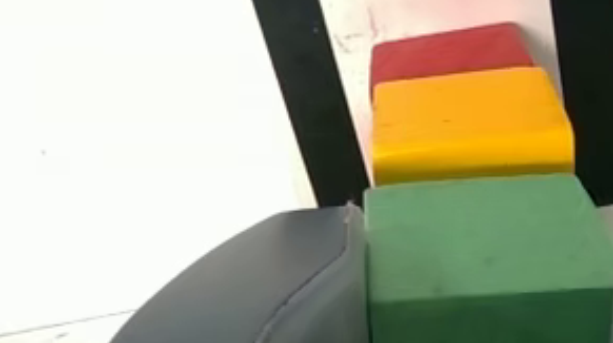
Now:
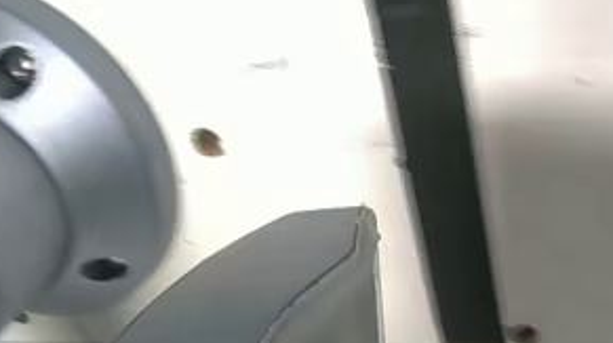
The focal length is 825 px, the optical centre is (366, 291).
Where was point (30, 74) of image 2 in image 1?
out of view
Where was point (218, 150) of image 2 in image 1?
out of view
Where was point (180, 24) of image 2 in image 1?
out of view
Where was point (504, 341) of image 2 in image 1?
out of view
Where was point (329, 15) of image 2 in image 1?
out of view
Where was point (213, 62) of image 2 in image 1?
out of view
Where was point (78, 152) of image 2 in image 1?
out of view
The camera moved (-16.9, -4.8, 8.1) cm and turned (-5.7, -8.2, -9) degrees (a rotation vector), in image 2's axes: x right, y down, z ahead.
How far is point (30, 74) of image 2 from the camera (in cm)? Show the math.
Same point in image 1: out of view, so can't triangulate
Depth ~ 20.6 cm
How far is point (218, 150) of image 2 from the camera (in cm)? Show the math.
Same point in image 1: out of view, so can't triangulate
Depth ~ 22.3 cm
